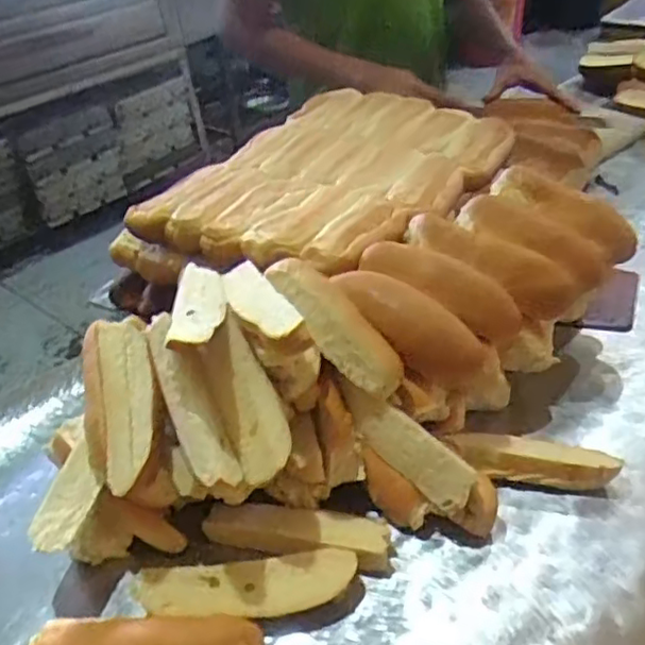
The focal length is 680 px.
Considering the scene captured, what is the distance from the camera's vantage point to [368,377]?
0.537 m

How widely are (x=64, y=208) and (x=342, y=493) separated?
7.401 feet

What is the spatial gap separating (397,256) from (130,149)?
2260 millimetres

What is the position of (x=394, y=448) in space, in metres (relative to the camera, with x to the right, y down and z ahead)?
(0.057, 0.100, 0.536)

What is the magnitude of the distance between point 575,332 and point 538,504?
242 mm

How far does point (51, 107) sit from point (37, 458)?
7.751 ft

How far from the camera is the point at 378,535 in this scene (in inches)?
19.89

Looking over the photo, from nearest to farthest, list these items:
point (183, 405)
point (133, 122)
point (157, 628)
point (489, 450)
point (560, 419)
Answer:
1. point (157, 628)
2. point (183, 405)
3. point (489, 450)
4. point (560, 419)
5. point (133, 122)

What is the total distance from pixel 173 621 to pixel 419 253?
0.357 meters

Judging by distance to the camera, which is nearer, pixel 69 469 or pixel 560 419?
pixel 69 469

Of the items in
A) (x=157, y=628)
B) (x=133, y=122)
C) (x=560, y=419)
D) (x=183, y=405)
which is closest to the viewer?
(x=157, y=628)

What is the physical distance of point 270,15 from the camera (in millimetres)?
1058

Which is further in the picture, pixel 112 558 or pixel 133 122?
pixel 133 122

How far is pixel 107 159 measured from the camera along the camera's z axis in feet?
8.558

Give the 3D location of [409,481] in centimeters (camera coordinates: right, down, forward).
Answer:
(6.8, 12.4, 52.9)

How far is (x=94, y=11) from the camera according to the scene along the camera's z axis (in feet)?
7.984

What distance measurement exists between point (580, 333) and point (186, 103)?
2198 millimetres

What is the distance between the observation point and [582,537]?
0.507 metres

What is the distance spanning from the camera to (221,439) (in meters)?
0.494

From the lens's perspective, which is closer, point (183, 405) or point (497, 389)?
point (183, 405)

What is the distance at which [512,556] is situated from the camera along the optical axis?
501 millimetres

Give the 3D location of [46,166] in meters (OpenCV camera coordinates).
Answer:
(-0.978, -0.553, 2.427)

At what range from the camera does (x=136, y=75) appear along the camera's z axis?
8.199 feet
